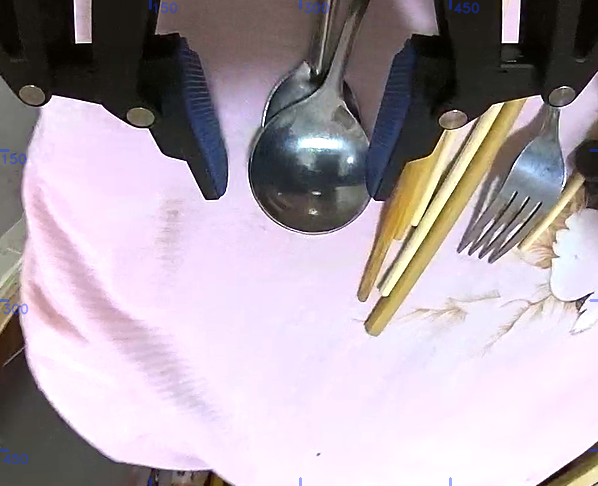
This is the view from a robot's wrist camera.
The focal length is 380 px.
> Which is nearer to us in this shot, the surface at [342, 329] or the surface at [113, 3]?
the surface at [113, 3]
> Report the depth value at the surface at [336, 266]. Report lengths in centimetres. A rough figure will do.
about 16 cm
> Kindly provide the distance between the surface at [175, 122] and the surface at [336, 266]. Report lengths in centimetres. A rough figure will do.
about 9 cm
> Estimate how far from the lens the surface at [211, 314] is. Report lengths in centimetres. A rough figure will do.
about 17 cm
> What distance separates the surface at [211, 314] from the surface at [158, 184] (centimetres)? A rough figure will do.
about 7 cm
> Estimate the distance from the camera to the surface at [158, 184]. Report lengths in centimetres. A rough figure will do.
about 14 cm
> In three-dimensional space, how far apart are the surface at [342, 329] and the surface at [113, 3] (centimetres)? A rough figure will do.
about 16 cm
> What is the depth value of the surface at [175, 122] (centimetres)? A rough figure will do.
about 9 cm
